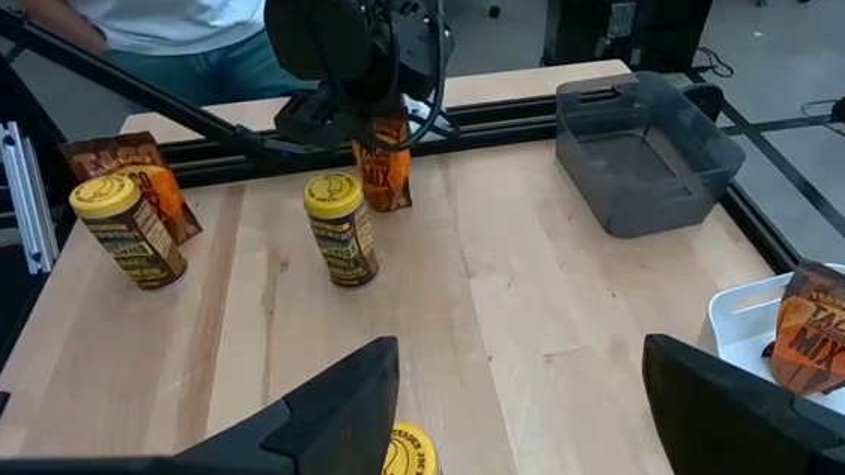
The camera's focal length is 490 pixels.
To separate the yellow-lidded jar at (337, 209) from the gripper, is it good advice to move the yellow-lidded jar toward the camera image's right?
no
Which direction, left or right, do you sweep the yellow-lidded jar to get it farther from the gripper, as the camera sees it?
left
